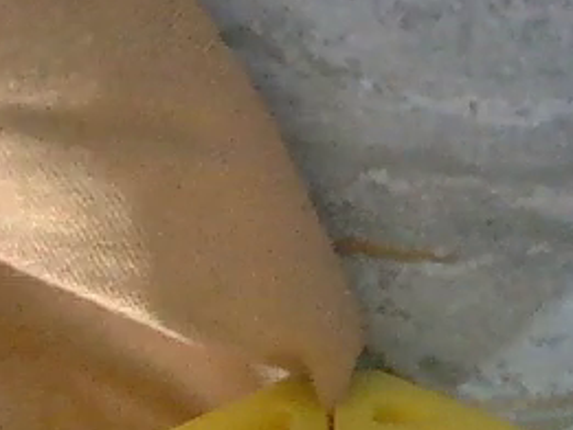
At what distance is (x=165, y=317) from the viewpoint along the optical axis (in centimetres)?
8.1

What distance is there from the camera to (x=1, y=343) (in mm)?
98

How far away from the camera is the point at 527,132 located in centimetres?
7.7

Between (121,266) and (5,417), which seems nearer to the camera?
(121,266)

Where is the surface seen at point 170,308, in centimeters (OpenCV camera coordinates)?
(-1.1, 0.8, 8.0)

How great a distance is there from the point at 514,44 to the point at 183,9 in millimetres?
29

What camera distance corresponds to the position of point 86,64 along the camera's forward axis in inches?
2.78

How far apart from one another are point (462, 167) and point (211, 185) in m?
0.023

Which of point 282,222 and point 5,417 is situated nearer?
point 282,222

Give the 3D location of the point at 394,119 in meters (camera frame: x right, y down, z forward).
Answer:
(0.010, -0.009, 0.078)

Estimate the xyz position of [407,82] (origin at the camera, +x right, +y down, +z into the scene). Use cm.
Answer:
(1.1, -1.2, 7.6)

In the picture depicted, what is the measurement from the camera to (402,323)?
0.293 ft

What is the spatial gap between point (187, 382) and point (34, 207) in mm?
28

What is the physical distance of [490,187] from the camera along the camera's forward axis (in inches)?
3.15

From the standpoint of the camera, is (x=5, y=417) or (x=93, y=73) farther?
(x=5, y=417)

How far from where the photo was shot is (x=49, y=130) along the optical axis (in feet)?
0.238

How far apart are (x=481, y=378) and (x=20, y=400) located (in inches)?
2.00

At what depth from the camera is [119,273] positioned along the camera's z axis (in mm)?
79

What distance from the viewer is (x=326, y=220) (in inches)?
3.35

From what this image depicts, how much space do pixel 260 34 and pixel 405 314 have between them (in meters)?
0.033
